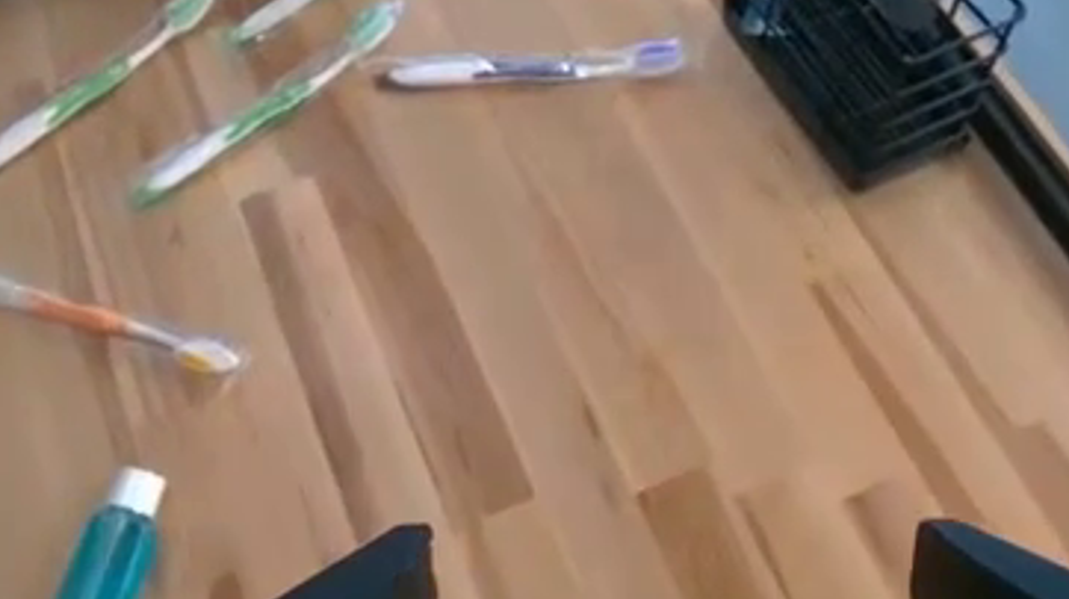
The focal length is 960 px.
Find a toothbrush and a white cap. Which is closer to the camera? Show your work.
Toothbrush: at (376, 22), depth ≈ 59.4 cm
White cap: at (140, 485), depth ≈ 45.7 cm
Compare the depths: 45.7 < 59.4
Answer: white cap
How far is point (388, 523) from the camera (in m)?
0.467
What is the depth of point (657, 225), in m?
0.536
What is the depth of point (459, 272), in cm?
52.5
